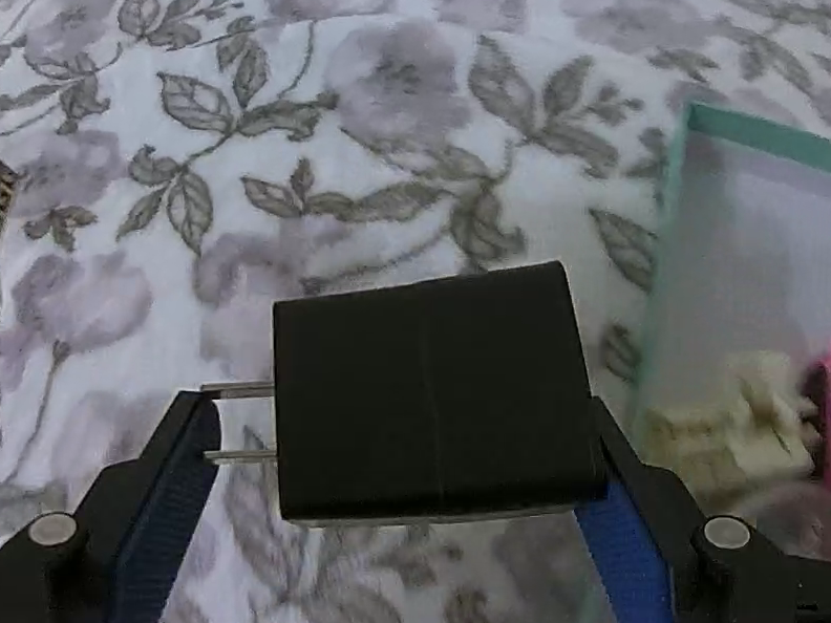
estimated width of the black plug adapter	49 mm
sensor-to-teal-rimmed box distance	233 mm
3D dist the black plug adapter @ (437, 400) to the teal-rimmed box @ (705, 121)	195 mm
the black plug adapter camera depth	97 mm
